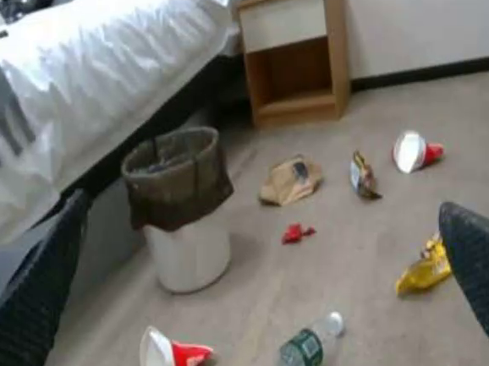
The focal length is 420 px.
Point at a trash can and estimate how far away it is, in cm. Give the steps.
Location: (175, 172)
Opposite edges: (132, 224), (224, 200)
Span in pixels = √((224 - 132)² + (224 - 200)²) = 95 px
Physical span ≈ 22.3 cm
Depth = focal length × physical span / span in pixels = 420 × 22.3 / 95 = 98.6 cm
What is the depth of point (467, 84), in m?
1.702
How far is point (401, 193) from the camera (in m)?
1.165
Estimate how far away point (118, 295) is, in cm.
112.7
